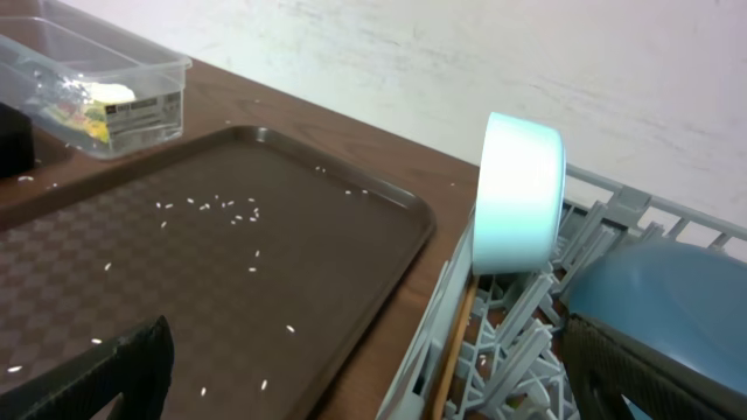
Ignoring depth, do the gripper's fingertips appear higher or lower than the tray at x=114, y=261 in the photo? Lower
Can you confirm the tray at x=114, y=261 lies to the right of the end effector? No
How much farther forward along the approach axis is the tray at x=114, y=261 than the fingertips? Approximately 18.0 cm
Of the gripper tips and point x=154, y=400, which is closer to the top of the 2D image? The gripper tips
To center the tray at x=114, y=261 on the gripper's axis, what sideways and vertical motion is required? 20.3 cm left, 9.2 cm down
